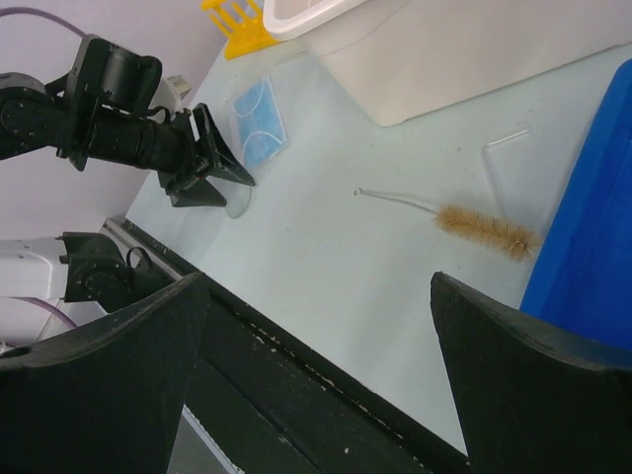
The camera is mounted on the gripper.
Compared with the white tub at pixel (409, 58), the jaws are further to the left in the image.
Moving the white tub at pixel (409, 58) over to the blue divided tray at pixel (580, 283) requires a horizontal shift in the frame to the right.
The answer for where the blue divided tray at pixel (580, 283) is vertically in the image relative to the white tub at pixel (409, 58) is down.
